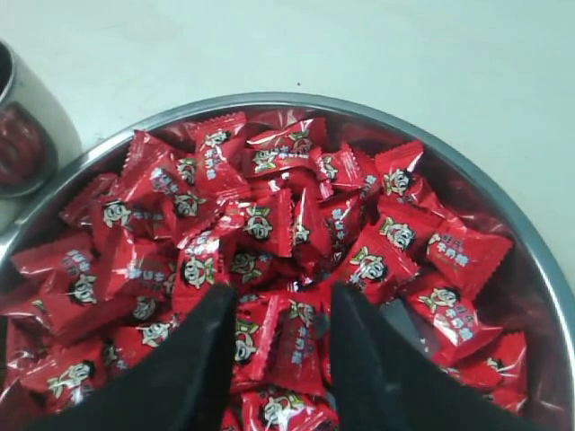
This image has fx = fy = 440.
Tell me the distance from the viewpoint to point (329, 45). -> about 29.7 cm
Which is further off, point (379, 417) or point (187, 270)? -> point (187, 270)
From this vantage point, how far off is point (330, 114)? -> about 22.0 cm
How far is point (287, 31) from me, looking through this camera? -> about 30.5 cm
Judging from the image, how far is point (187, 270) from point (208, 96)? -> about 13.2 cm
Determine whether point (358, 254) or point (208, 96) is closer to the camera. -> point (358, 254)
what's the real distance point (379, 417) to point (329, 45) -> about 26.6 cm
